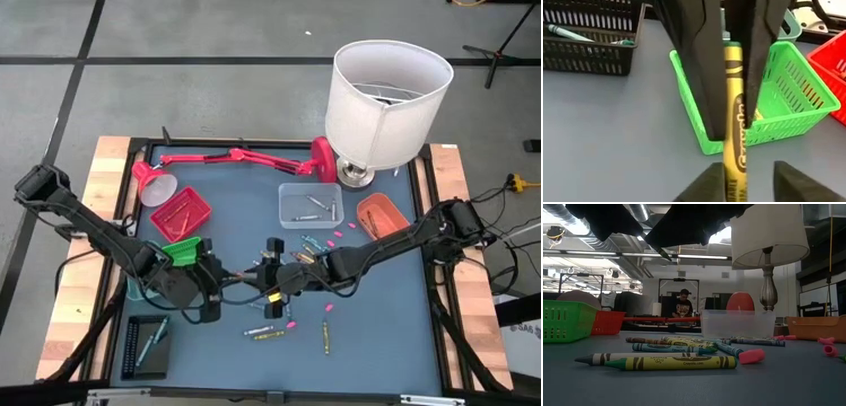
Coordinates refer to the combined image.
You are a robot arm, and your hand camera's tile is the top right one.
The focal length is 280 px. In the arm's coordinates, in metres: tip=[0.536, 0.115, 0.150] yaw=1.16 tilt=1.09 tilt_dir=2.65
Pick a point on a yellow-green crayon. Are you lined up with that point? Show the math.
Yellow-green crayon: at (734, 125)
Going straight down, the gripper lands at: (748, 179)
Error right in the picture ≈ -0.008 m
Error up in the picture ≈ 0.012 m
Picture right, in the arm's axes = (cos(yaw), sin(yaw)) = (cos(1.16), sin(1.16)) = (0.399, 0.917)
Picture up, in the arm's axes = (-sin(yaw), cos(yaw)) = (-0.917, 0.399)
Move = error right × picture right + error up × picture up = -0.008 × (0.399, 0.917) + 0.012 × (-0.917, 0.399) = (-0.014, -0.003) m
Target = tip + move = (0.536, 0.115) + (-0.014, -0.003) = (0.522, 0.112) m
Distance to move = √((-0.014)² + (-0.003)²) = 0.014 m
Lined up (within 0.02 m)? 0.014 < 0.02, so yes
